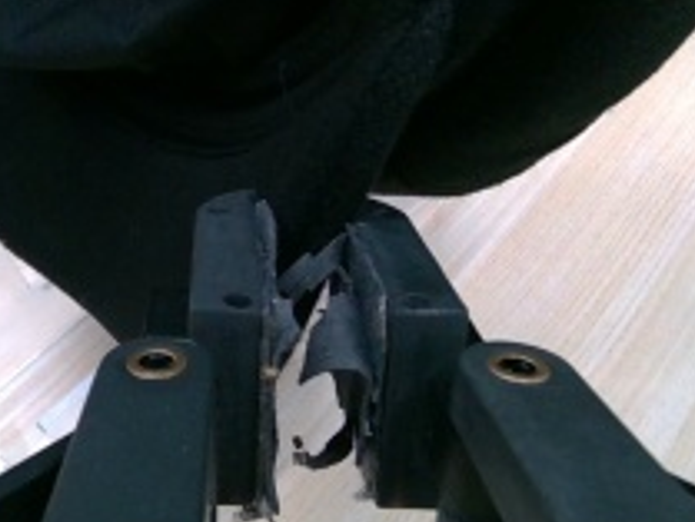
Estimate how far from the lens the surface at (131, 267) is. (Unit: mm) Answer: 174 mm
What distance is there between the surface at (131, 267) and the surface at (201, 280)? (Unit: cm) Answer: 9.6 cm
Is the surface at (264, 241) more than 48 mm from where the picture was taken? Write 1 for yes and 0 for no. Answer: 1
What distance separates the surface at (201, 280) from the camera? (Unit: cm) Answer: 8.5 cm
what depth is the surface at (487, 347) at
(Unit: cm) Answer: 8.1 cm
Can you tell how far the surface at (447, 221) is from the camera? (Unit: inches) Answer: 11.9 in
